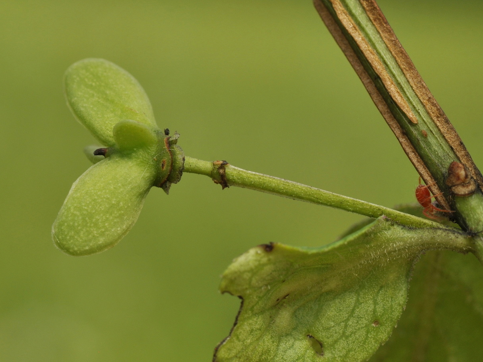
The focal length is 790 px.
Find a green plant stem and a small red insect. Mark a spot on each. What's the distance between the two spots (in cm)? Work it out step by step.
Green plant stem: pixel (302, 191), depth: about 4.4 cm
Small red insect: pixel (428, 202), depth: about 4.8 cm
Offset in the image plane: about 0.8 cm
Depth offset = 4.8 - 4.4 = 0.4 cm
Total distance = sqrt(offset in the image plane^2 + depth offset^2) = sqrt(0.8^2 + 0.4^2) = 0.9 cm
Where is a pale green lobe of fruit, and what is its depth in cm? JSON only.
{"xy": [104, 203], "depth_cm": 4.7}
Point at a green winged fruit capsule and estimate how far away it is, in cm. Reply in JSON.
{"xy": [122, 159], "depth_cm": 4.8}
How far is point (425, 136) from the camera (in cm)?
4.6
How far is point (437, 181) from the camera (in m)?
0.046
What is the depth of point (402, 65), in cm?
4.7
